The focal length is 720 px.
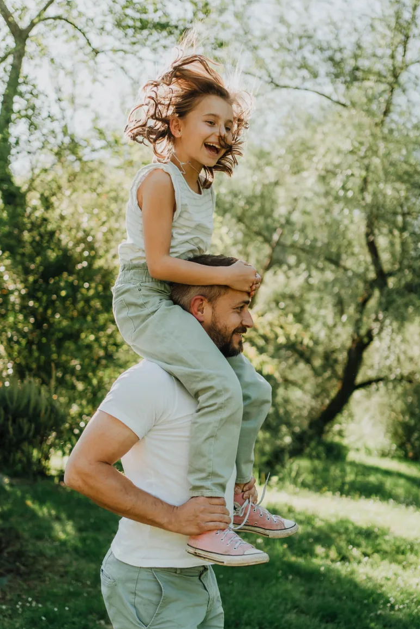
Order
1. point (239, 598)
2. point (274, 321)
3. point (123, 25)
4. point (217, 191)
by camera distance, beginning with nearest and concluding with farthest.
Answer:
point (239, 598) → point (123, 25) → point (274, 321) → point (217, 191)

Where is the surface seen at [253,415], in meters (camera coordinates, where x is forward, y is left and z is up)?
(2.63, -0.16, -0.37)

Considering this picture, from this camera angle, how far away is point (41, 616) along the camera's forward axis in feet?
15.3

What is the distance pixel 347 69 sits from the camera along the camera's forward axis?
12493 mm

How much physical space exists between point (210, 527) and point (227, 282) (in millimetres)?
783

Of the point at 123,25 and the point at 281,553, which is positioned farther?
the point at 123,25

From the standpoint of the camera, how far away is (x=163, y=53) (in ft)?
32.1

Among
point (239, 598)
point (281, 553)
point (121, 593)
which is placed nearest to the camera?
point (121, 593)

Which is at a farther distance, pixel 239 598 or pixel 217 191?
pixel 217 191

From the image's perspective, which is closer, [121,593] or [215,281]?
[121,593]

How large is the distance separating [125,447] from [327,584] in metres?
3.95

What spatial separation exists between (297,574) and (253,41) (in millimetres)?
10182

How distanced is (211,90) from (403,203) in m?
9.77

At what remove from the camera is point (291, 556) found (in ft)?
20.1

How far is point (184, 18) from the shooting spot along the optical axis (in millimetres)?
9833

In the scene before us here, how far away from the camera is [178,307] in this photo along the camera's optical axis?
2459 mm

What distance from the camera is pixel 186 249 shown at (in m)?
2.71

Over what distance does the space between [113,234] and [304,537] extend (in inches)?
191

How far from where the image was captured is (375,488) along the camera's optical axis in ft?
36.2

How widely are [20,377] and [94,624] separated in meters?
5.14

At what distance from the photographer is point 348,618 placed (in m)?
4.74

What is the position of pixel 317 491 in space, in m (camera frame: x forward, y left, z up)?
(10.99, -1.65, -2.73)

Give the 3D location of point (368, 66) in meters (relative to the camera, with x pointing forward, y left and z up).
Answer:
(12.30, -2.68, 4.20)
